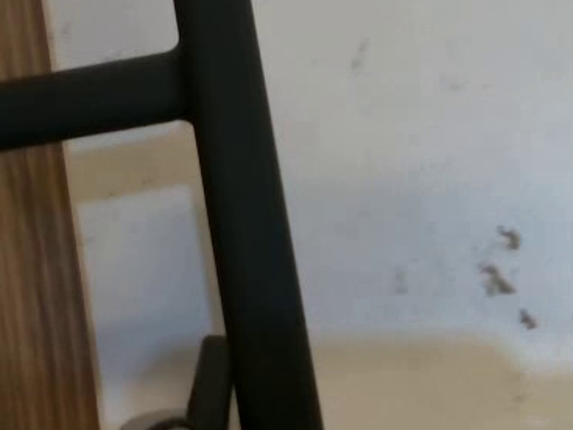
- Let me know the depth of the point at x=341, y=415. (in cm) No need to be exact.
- 24 cm
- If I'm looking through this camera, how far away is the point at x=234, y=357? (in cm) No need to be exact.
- 16 cm
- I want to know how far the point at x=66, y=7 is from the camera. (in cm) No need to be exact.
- 26 cm
